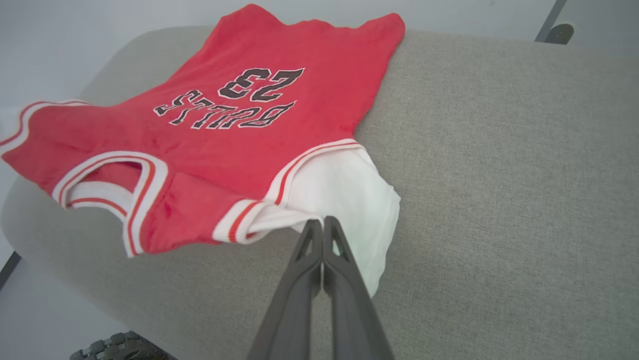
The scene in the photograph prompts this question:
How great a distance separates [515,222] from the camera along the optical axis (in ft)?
0.709

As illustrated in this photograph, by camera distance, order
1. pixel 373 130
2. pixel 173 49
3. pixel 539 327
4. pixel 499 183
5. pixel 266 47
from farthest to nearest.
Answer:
pixel 173 49 → pixel 266 47 → pixel 373 130 → pixel 499 183 → pixel 539 327

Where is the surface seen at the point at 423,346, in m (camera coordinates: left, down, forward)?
(-0.083, 0.133, 0.196)

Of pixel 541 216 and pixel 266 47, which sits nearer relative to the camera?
pixel 541 216

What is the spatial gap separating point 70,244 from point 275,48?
0.394 metres

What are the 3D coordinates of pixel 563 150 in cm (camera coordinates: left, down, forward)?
(-24.2, -2.9, 23.7)

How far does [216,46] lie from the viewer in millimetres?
396

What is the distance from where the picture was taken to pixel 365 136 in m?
0.278

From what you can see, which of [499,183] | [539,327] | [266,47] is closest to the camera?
[539,327]

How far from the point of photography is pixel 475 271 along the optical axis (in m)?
0.207

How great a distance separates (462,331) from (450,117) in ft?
0.678

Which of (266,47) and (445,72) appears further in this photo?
(266,47)

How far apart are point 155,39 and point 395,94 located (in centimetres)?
52.7

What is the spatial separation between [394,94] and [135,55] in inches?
21.05

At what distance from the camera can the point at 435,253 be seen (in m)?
0.218

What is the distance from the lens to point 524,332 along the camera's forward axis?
0.185m

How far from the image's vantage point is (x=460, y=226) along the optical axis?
0.223 m

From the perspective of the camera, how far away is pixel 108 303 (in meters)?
0.275

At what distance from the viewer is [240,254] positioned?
25.4 centimetres

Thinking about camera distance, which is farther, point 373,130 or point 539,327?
point 373,130

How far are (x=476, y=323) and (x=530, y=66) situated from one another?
30.3 cm

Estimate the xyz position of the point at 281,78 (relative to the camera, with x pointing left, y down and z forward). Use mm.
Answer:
(50, -135, 330)
